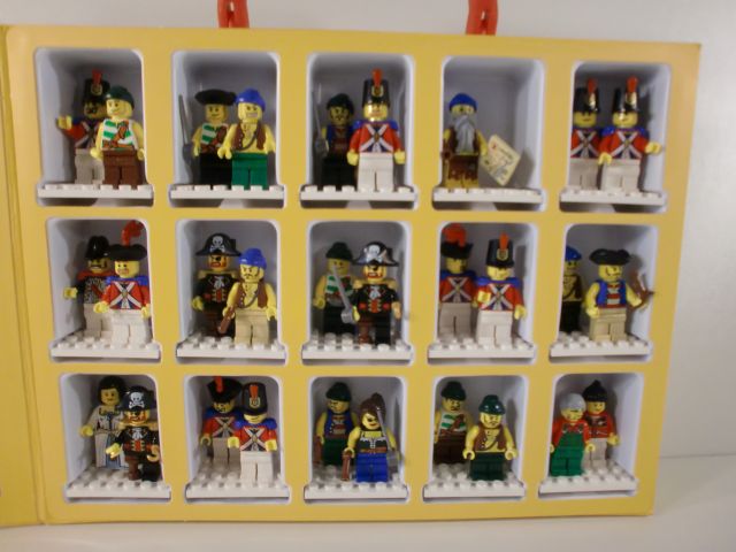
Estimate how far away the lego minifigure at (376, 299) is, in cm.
25.2
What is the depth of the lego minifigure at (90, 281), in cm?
26.2
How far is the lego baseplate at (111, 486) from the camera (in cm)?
27.5
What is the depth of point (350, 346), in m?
0.259
